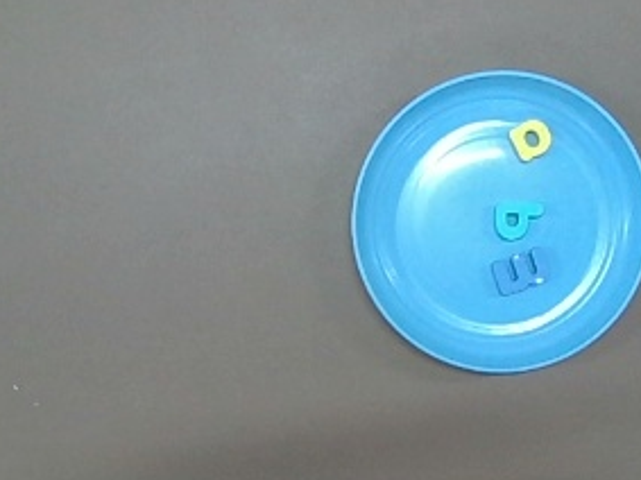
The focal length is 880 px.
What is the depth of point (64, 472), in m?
0.607
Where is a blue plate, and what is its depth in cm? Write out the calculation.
Position in the image: (501, 261)
Edge pixels: (396, 328), (607, 116)
Span in the image = √((607 - 396)² + (328 - 116)²) = 299 px
Physical span ≈ 19.5 cm
Distance = focal length · physical span / span in the image = 880 · 19.5 / 299 = 57.4 cm
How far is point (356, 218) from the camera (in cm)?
57.7
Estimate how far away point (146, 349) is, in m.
0.602
